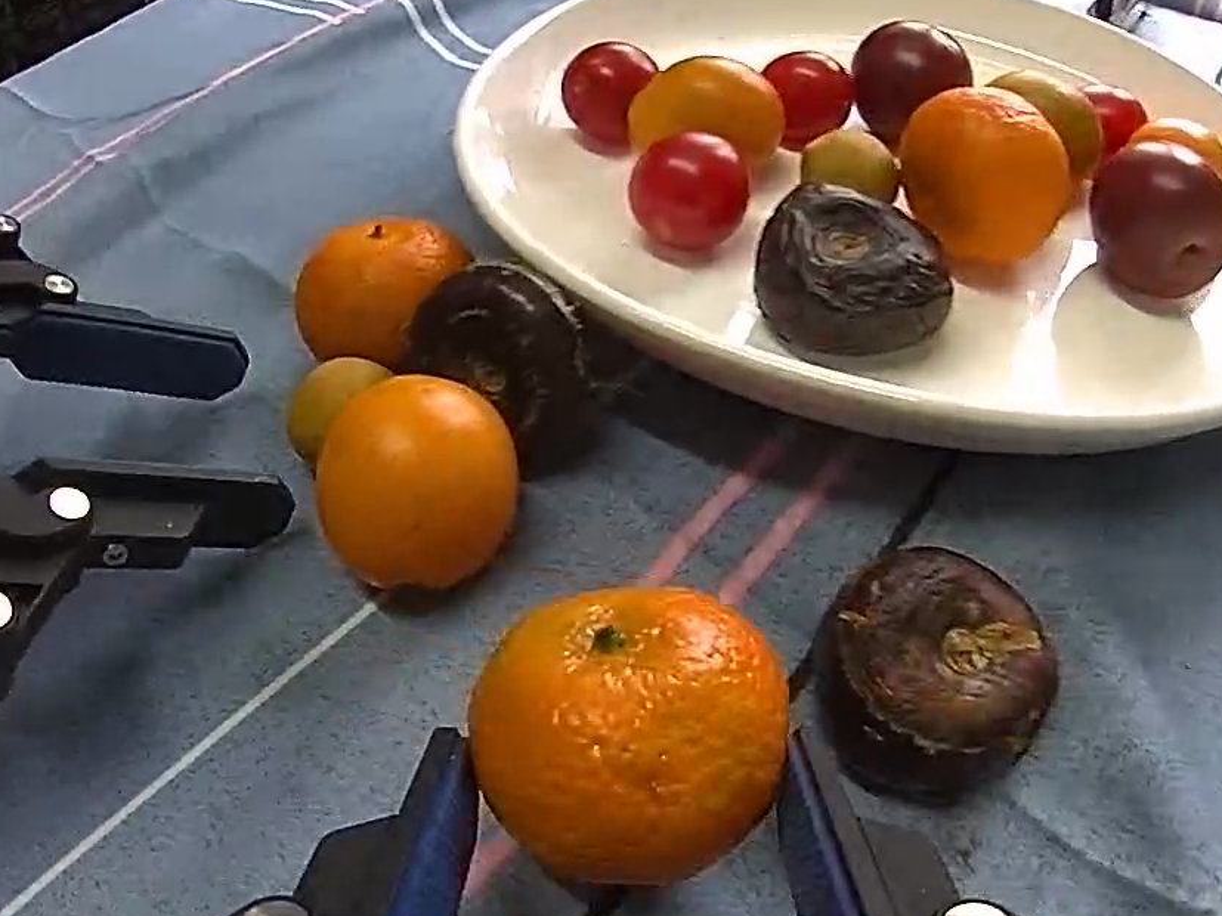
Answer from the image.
Question: The small red tomato @ (x=684, y=180) doesn't move. Which way, right or left, does the white plate @ (x=1046, y=361) need to travel in the image to reach it?
Answer: left

Question: Is the small red tomato @ (x=684, y=180) too wide to fit between gripper fingers opened all the way to 46 mm? Write 1 for yes and 0 for no.
Answer: 0

Question: Using the small red tomato @ (x=684, y=180) as the anchor, which vertical direction in the image is the white plate @ (x=1046, y=361)? Answer up or down.
Answer: down

